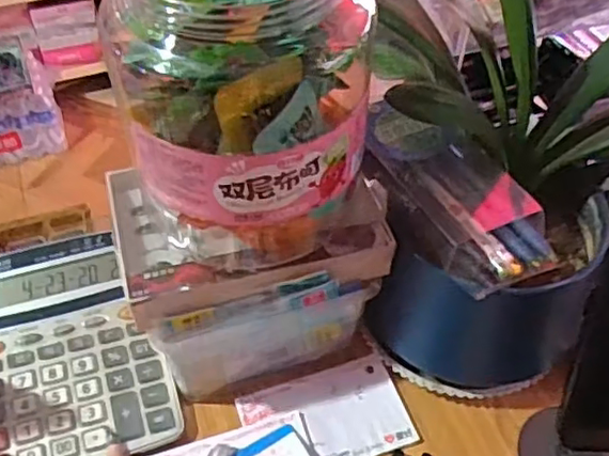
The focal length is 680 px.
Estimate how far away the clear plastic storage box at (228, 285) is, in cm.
53.4
